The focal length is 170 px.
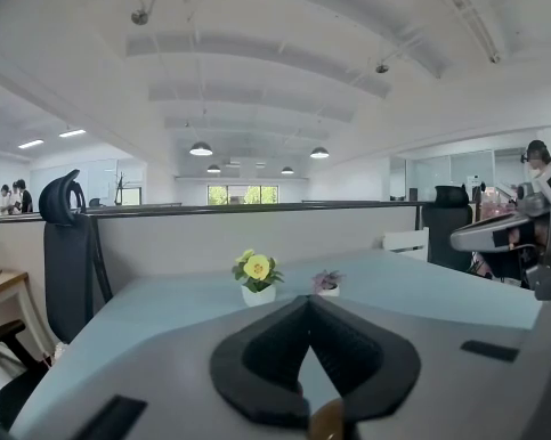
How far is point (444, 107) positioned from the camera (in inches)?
74.51

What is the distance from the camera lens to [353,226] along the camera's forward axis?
835 mm

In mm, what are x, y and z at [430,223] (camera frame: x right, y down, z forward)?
(1140, 49, 968)

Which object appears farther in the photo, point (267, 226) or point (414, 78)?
point (414, 78)

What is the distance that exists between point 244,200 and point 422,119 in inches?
206.87

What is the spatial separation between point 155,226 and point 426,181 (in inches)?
211.55

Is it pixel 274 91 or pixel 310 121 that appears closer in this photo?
pixel 274 91

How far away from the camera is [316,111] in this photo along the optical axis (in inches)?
146.23

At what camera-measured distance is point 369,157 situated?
12.482 feet

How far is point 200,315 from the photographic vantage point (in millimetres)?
412

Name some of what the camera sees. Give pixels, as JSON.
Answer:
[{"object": "bowl", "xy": [326, 433]}]

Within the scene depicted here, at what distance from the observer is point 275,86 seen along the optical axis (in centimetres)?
311.2

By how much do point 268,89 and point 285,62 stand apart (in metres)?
0.861

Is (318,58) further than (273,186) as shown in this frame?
No

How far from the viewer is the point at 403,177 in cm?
382.2

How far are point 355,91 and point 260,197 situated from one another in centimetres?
407.6

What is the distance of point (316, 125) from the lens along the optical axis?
4392mm

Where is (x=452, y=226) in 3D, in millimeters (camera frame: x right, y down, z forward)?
(1320, 74, 894)
